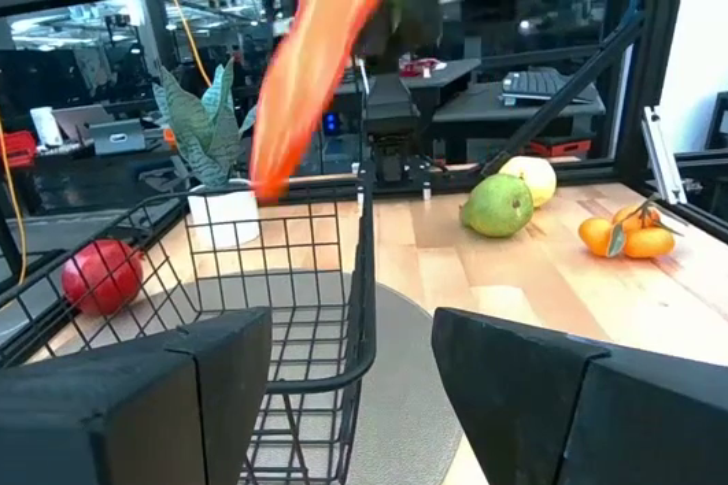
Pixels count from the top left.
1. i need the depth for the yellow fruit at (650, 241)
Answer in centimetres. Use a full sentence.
Relative to the camera, the yellow fruit at (650, 241) sits at a depth of 45.5 centimetres.
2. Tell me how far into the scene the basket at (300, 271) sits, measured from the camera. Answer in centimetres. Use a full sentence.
The distance from the camera to the basket at (300, 271) is 51.2 centimetres.
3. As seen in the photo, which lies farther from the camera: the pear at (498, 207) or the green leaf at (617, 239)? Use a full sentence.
As for the pear at (498, 207) and the green leaf at (617, 239), the farther away is the pear.
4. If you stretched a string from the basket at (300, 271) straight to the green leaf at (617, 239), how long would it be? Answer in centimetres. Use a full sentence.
The distance of the basket at (300, 271) from the green leaf at (617, 239) is about 34.1 centimetres.
